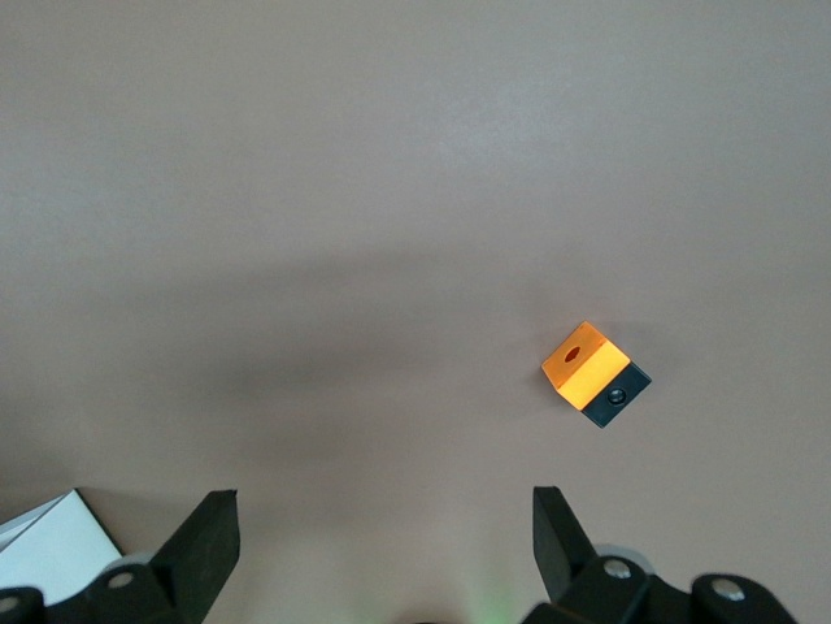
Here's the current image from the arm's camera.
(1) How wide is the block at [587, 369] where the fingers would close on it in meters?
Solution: 0.090
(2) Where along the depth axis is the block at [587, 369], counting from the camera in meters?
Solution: 0.497
